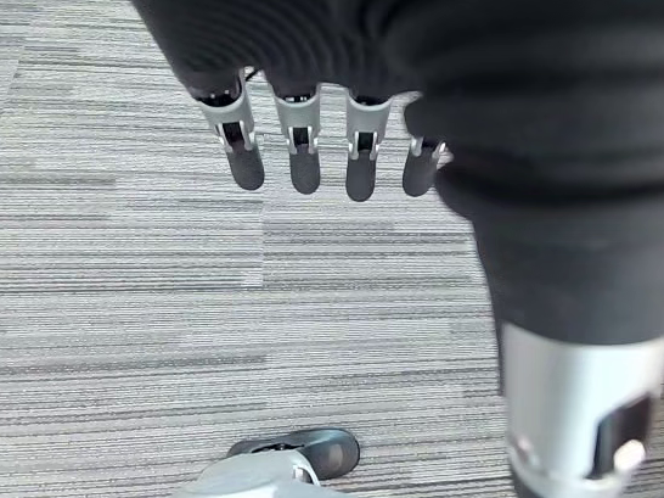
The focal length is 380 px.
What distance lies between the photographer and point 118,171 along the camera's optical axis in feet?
2.063

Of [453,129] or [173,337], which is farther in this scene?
[173,337]

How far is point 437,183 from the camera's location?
2.94 inches

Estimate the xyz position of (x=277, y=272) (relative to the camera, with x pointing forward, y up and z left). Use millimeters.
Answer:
(594, -37, 86)

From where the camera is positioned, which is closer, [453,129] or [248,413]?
[453,129]

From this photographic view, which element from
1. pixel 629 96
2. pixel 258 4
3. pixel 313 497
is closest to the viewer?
pixel 629 96

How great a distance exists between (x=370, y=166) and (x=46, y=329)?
560 mm

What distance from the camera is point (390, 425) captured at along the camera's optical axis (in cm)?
52.8

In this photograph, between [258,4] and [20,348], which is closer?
[258,4]

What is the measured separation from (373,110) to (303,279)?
1.501 feet

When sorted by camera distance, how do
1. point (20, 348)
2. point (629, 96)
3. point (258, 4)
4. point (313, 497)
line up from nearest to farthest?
point (629, 96), point (258, 4), point (313, 497), point (20, 348)

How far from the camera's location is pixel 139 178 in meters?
0.629

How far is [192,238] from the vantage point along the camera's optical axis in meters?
0.600

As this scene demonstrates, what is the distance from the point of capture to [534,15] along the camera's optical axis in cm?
4.8

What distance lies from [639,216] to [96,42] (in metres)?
0.914

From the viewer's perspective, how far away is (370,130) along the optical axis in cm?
16.6

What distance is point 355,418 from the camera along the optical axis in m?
0.526

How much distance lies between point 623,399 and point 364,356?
514mm

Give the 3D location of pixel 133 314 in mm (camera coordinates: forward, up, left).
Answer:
(543, -96, 291)

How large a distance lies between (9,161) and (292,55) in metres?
0.746

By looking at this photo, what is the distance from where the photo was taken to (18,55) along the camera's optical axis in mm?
694

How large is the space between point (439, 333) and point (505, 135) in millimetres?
568

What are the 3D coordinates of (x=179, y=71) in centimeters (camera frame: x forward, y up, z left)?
(9.7, 4.4, 3.8)
